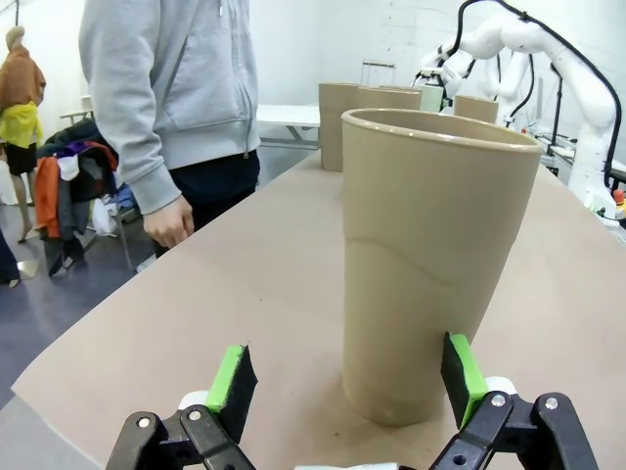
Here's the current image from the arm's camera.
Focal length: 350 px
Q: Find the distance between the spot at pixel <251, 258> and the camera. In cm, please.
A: 35.6
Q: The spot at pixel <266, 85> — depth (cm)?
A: 247.5
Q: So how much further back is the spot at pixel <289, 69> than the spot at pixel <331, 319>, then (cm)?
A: 250.0
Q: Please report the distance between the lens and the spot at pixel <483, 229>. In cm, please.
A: 11.2
